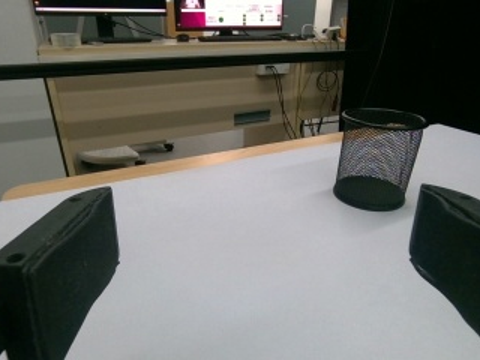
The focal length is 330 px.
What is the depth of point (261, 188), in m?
0.418
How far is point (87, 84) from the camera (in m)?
1.310
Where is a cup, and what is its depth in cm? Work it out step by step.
Location: (383, 131)
Endpoints: (341, 154), (412, 164)
Span in pixels = sqrt((412 - 341)^2 + (164 - 154)^2) = 72 px
Actual span ≈ 7.5 cm
Depth = focal length * actual span / span in pixels = 330 * 7.5 / 72 = 34.4 cm
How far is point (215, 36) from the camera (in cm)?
178.5
